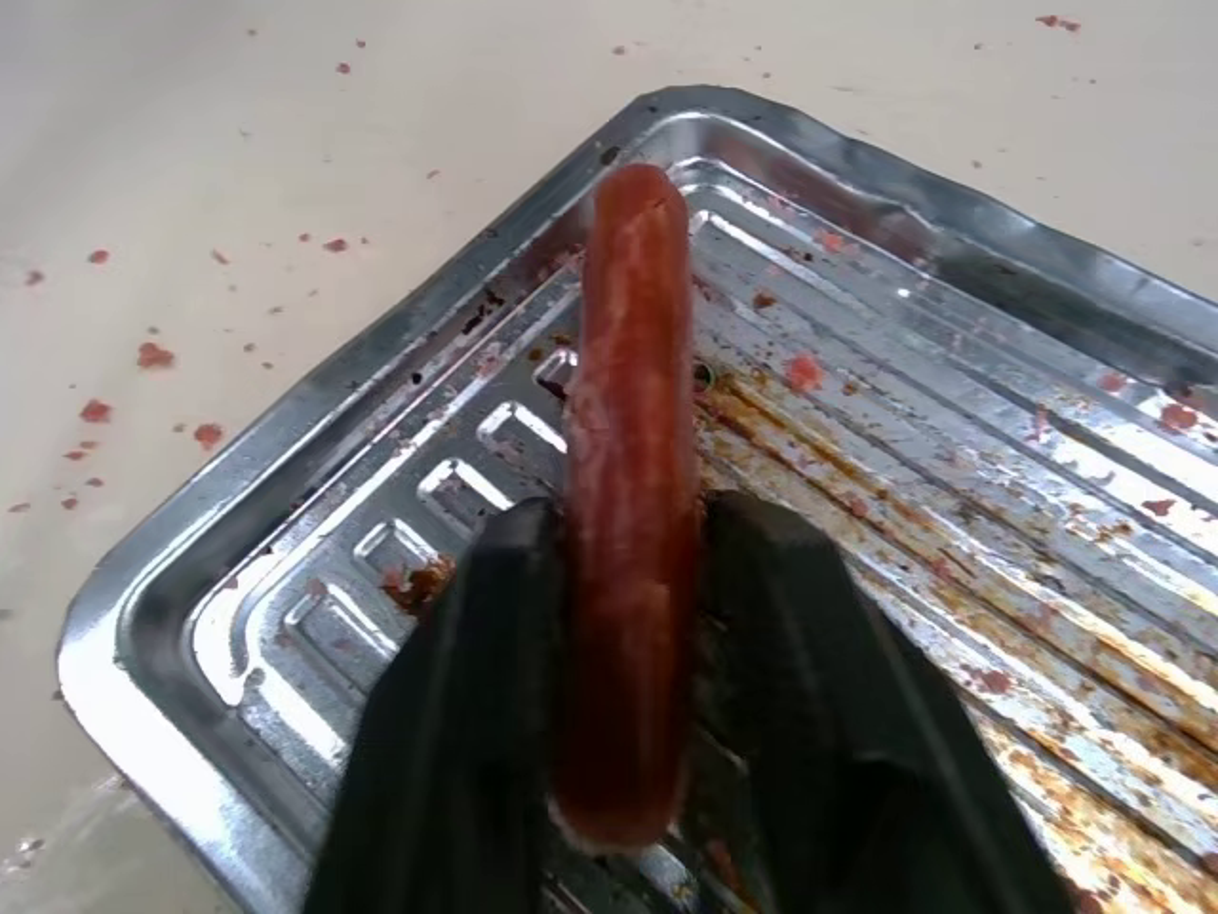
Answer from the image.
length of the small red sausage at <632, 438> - 9 cm
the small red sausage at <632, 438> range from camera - 9 cm
